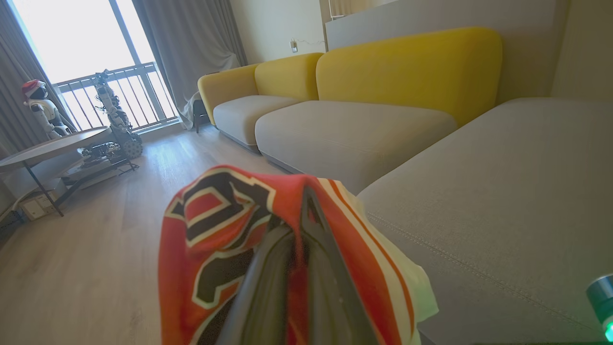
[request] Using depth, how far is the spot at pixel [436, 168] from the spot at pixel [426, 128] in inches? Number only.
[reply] 15.5
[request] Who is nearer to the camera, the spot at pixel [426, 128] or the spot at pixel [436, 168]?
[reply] spot at pixel [436, 168]
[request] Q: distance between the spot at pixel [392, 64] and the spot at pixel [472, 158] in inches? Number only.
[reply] 31.5
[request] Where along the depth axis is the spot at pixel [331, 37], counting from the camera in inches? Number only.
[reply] 77.3
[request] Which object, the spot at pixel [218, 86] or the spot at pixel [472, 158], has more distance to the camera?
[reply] spot at pixel [218, 86]
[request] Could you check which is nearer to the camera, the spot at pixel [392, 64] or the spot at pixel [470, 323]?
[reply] spot at pixel [470, 323]
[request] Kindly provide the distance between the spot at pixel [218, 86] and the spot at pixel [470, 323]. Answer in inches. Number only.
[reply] 114.7
